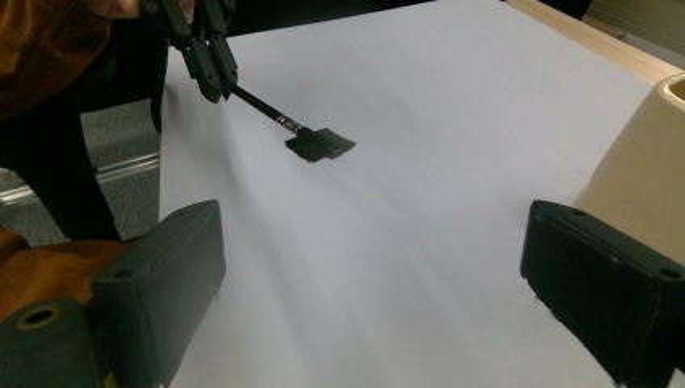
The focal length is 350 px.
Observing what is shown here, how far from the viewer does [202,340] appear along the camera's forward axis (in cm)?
21.1

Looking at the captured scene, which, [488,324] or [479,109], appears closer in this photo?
[488,324]

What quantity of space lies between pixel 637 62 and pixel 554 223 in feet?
1.649

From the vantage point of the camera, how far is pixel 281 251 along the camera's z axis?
251 mm

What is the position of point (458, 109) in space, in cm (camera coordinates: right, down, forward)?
(11.8, -8.5, 35.5)

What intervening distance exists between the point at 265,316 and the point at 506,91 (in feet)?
1.074

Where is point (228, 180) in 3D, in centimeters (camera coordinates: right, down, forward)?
(-9.7, -1.1, 30.2)

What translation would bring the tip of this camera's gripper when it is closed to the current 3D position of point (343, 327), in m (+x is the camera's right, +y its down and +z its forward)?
(-0.008, 0.075, 0.100)

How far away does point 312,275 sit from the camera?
0.237m

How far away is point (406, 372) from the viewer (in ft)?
0.637

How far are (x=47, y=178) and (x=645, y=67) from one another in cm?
73.4

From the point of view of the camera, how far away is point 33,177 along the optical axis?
0.413 metres

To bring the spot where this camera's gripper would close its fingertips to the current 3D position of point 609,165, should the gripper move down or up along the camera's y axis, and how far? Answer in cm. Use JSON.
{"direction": "up", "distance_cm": 2.3}

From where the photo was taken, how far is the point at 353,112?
1.179 feet

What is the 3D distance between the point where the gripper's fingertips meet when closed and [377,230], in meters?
0.150

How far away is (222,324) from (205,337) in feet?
0.037

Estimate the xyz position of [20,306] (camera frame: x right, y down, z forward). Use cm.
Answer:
(-23.8, 8.4, 25.8)

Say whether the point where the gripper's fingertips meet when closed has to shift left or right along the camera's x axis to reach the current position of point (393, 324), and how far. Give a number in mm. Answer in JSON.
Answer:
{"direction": "right", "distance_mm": 22}

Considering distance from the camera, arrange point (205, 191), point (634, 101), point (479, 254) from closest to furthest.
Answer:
point (479, 254), point (205, 191), point (634, 101)

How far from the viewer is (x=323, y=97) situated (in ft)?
1.247

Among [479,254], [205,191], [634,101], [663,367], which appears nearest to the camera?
[663,367]

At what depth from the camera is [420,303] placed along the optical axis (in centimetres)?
22.1

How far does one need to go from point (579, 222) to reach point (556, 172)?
0.245 meters

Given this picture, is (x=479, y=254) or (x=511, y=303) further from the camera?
(x=479, y=254)

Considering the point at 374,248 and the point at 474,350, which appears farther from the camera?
the point at 374,248

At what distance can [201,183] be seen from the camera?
301 millimetres

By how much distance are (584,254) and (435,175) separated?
22.5 centimetres
